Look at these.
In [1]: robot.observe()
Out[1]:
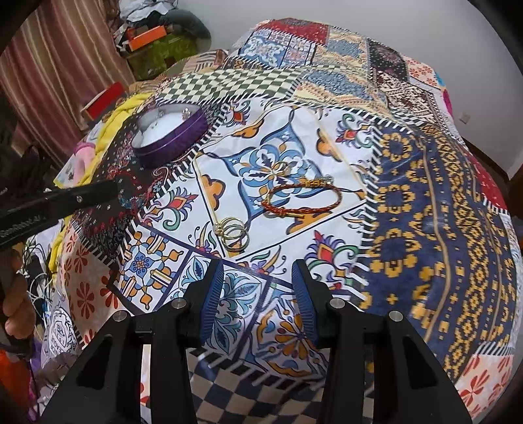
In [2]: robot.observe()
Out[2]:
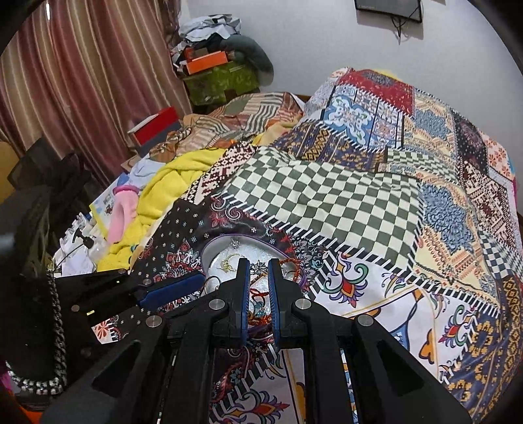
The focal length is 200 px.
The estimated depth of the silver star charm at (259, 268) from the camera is 18.4cm.
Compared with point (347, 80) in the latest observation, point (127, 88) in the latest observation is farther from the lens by 66.8cm.
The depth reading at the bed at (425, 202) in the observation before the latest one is 13.0cm.
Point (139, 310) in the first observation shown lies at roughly 12.6cm from the camera.
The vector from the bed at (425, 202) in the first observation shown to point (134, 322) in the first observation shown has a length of 21.9cm.
